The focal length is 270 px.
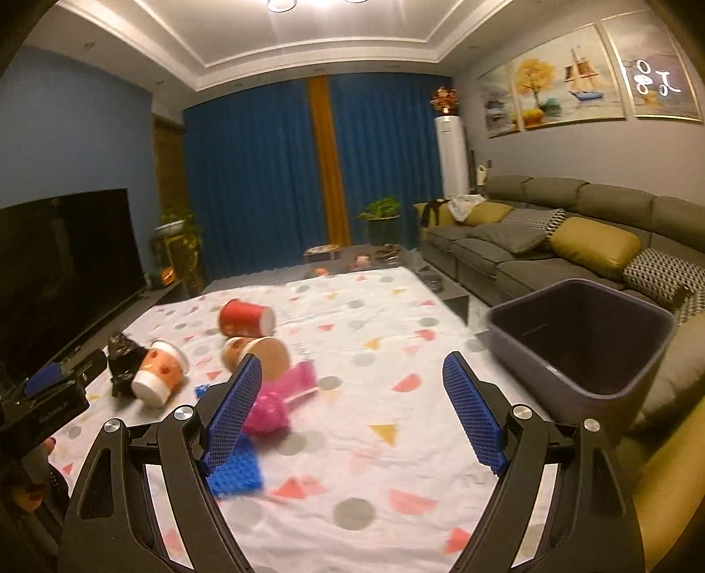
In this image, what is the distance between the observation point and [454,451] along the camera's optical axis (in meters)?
0.196

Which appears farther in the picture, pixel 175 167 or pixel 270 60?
pixel 175 167

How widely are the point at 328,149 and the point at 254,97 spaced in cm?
121.2

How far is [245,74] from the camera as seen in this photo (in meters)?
2.181

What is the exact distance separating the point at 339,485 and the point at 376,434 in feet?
0.215

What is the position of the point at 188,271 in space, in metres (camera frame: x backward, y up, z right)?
(-2.140, 0.151, -1.460)

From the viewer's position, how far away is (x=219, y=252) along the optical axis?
3.149 metres

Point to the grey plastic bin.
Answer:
(586, 353)

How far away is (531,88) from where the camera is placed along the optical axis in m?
1.533

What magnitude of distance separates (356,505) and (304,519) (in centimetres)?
4.3

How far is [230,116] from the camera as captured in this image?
2641mm

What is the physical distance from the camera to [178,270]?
6.841 ft

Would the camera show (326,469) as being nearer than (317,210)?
Yes

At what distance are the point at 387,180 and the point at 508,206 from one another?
5.078ft

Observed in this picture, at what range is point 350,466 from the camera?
20.0cm

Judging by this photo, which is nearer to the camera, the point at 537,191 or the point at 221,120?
the point at 537,191

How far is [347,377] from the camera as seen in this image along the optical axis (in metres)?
0.321

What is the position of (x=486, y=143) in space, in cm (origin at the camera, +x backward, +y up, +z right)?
(-256.1, 169.3, 157.2)
